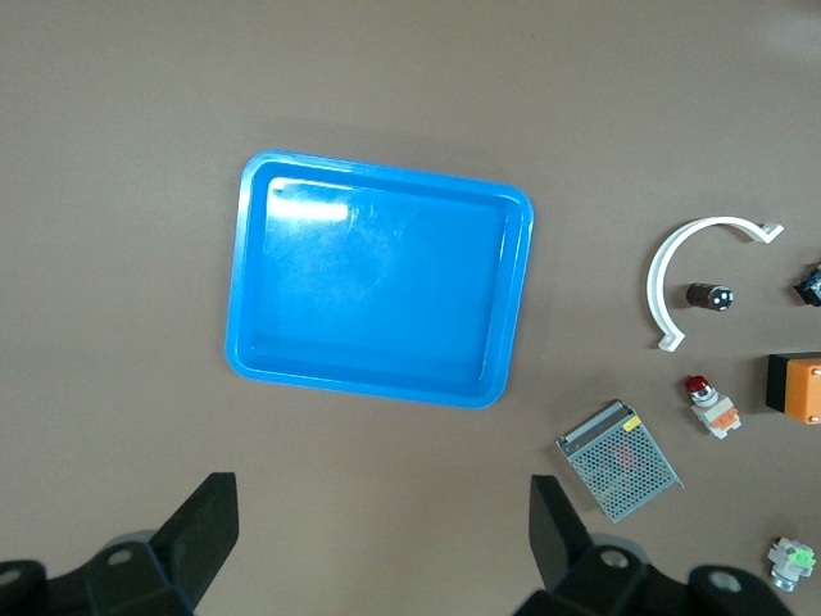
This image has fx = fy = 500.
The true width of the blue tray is 33.0 cm.
